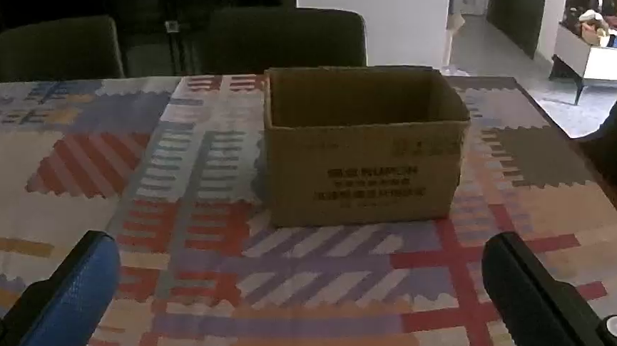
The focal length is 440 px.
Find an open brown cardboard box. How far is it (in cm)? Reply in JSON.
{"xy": [364, 154], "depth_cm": 47.3}
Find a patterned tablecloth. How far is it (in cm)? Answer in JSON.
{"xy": [235, 339], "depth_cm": 39.2}
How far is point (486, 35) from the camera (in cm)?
326.1
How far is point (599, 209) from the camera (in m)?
0.525
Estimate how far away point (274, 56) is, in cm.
97.1
